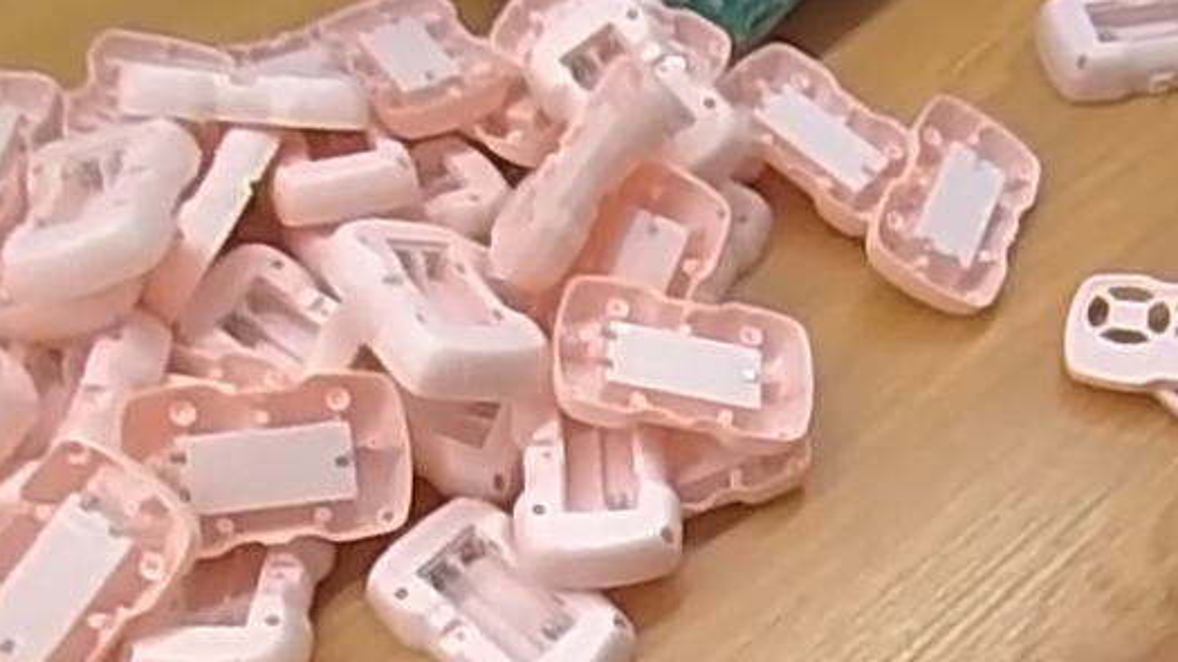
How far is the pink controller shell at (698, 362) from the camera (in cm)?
51.8
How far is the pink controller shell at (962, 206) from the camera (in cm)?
58.9
